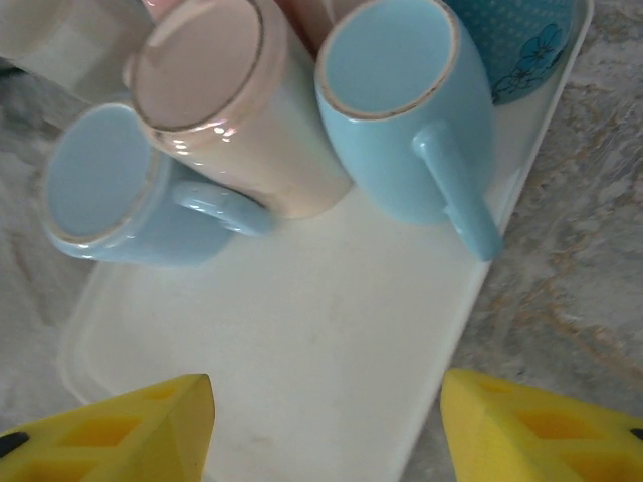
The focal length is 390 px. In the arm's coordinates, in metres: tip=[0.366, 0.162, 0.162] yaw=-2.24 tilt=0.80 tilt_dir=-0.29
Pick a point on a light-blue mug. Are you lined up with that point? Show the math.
Light-blue mug: at (398, 100)
Going straight down, the gripper lands at: (416, 369)
Offset right in the image ≈ 0.016 m (as if seen from straight overhead; perspective puts the point's pixel left of the landing spot)
Offset up in the image ≈ 0.098 m
Image right, in the arm's axes = (cos(yaw), sin(yaw)) = (cos(-2.24), sin(-2.24)) = (-0.620, -0.784)
Image up, in the arm's axes = (-sin(yaw), cos(yaw)) = (0.784, -0.620)
Move = offset right × image right + offset up × image up = 0.016 × (-0.620, -0.784) + 0.098 × (0.784, -0.620) = (0.067, -0.073) m
Goal = tip + move = (0.366, 0.162) + (0.067, -0.073) = (0.433, 0.089) m
Distance to move = √(0.067² + (-0.073)²) = 0.099 m
Lined up (within 0.02 m)? 0.099 ≥ 0.02, so no
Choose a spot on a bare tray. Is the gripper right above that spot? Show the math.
Bare tray: at (301, 321)
Going straight down, the gripper lands at: (416, 369)
Offset right in the image ≈ -0.071 m
Offset up in the image ≈ 0.030 m
Image right, in the arm's axes = (cos(yaw), sin(yaw)) = (cos(-2.24), sin(-2.24)) = (-0.620, -0.784)
Image up, in the arm's axes = (-sin(yaw), cos(yaw)) = (0.784, -0.620)
Move = offset right × image right + offset up × image up = -0.071 × (-0.620, -0.784) + 0.030 × (0.784, -0.620) = (0.068, 0.037) m
Goal = tip + move = (0.366, 0.162) + (0.068, 0.037) = (0.434, 0.199) m
Distance to move = √(0.068² + 0.037²) = 0.077 m
Lined up (within 0.02 m)? 0.077 ≥ 0.02, so no
